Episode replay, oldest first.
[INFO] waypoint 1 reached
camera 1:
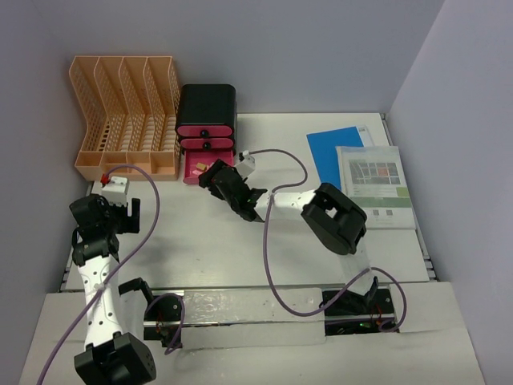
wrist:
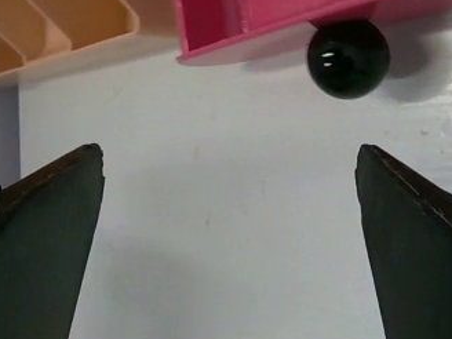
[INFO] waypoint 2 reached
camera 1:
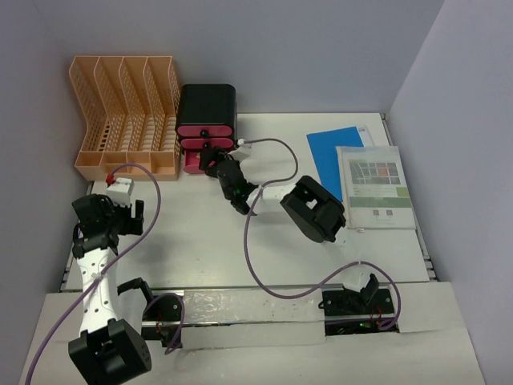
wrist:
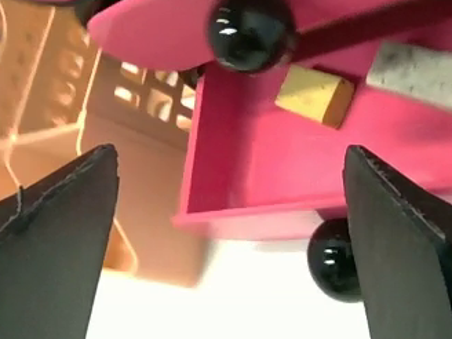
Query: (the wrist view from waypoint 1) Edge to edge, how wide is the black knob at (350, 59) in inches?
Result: My estimate is 1.2 in.
